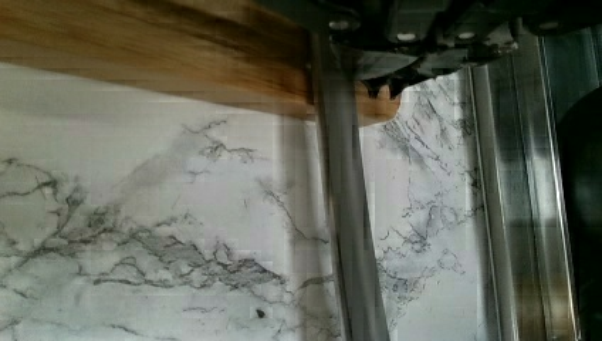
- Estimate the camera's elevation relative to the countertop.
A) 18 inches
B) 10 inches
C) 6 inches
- C
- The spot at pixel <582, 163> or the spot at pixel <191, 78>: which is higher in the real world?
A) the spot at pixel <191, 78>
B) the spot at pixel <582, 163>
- B
